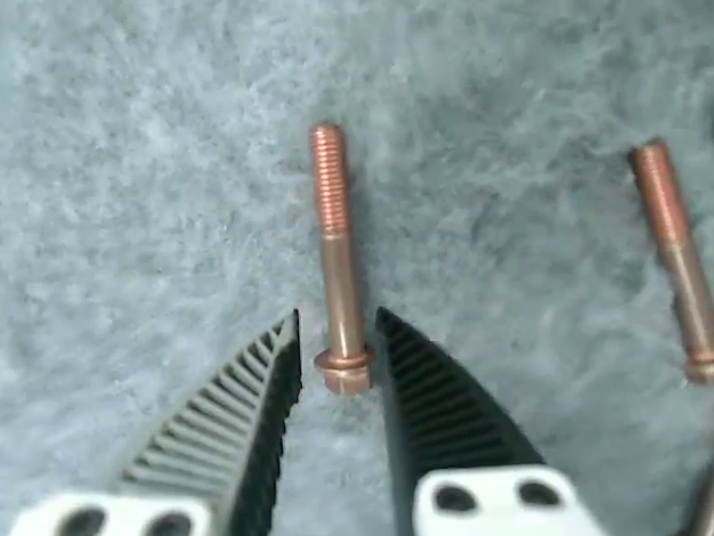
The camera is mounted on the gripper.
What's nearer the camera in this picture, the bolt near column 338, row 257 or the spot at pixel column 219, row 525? The spot at pixel column 219, row 525.
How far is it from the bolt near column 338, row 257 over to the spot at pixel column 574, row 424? 9 centimetres.
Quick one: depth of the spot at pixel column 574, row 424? 16 centimetres.
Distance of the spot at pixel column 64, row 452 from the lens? 17 centimetres.
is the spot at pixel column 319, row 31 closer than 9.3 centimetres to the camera No.
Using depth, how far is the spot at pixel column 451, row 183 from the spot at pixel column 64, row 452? 15 centimetres.
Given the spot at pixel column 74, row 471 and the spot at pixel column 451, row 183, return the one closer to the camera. The spot at pixel column 451, row 183.
